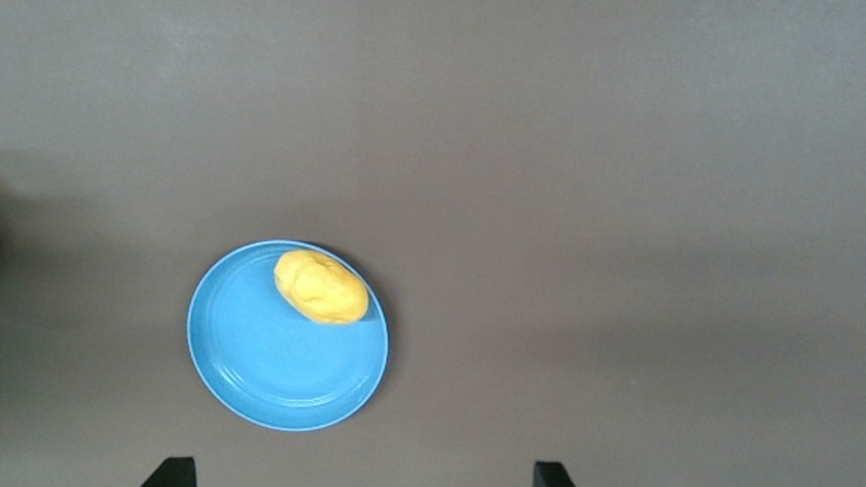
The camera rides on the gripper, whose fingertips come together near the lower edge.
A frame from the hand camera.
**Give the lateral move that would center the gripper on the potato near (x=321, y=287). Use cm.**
left by 6.1

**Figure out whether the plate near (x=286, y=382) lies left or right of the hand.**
left

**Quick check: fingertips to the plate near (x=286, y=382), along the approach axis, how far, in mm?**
412

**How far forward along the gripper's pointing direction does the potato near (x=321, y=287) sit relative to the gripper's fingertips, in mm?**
343

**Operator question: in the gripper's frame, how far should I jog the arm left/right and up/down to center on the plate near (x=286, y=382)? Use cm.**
left by 10.9, down by 10.8

